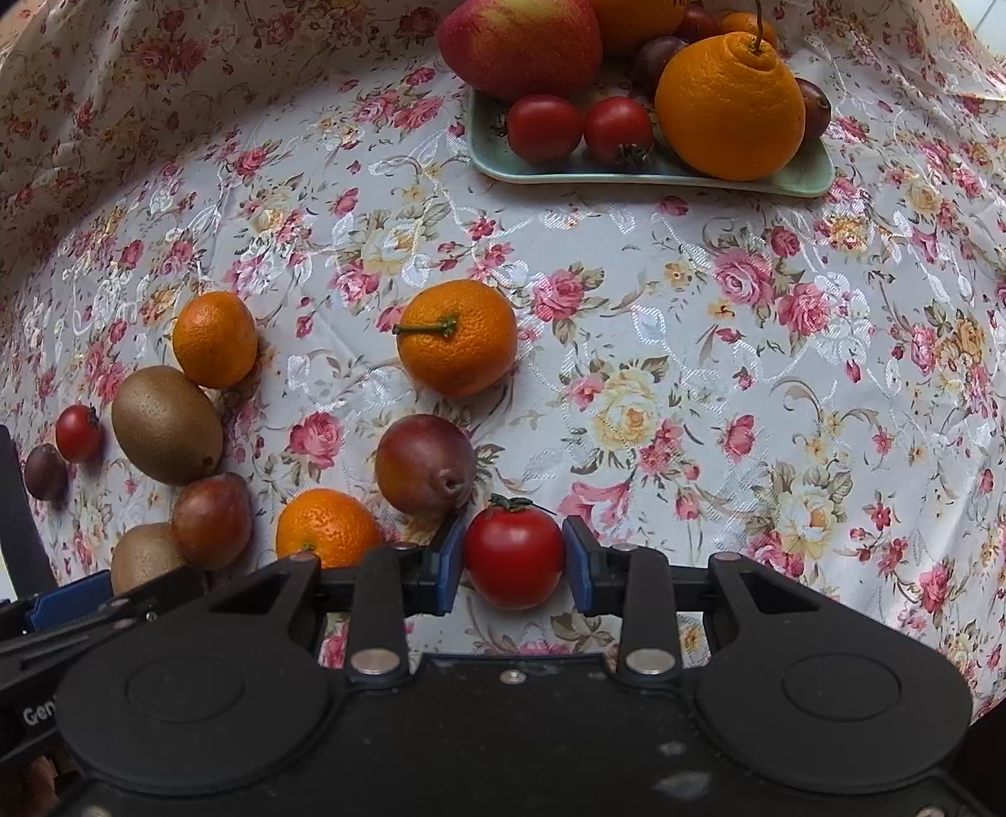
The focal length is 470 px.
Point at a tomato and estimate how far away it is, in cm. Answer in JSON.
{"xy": [515, 551], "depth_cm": 12.1}
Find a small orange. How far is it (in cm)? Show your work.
Position in the image: (456, 333)
Edge pixels: (403, 364), (512, 310)
Apparent span = sqrt((512 - 403)^2 + (364 - 310)^2) = 122 px
Real span: about 4.2 cm
Depth = focal length * real span / apparent span = 470 * 4.2 / 122 = 16.2 cm
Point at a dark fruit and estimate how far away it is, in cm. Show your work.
Position in the image: (424, 460)
Edge pixels: (425, 414), (425, 516)
Apparent span = 516 - 414 = 102 px
Real span: about 3.4 cm
Depth = focal length * real span / apparent span = 470 * 3.4 / 102 = 15.7 cm
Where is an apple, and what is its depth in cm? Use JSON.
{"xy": [511, 49], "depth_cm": 15.2}
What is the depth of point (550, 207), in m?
0.194
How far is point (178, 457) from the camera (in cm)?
15.3
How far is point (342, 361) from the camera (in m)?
0.187
